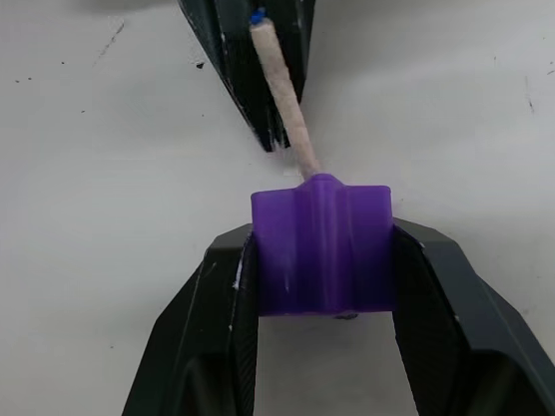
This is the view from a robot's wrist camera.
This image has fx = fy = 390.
Find the distance between the surface at x=17, y=92 and the camera. (Unit: meters)
Its depth is about 0.129 m.
How far back from the lens is the surface at x=43, y=343? (Unit: meters)
It's roughly 0.106 m from the lens.
Can you tell how far the surface at x=111, y=251 is from the camera? (Unit: meters)
It's roughly 0.111 m from the lens.
Out of the surface at x=5, y=64 and the surface at x=133, y=268, which one is the farther away?
The surface at x=5, y=64 is farther.
camera to the surface at x=344, y=126 distance pls
(Unit: meters)
Close to 0.113 m.
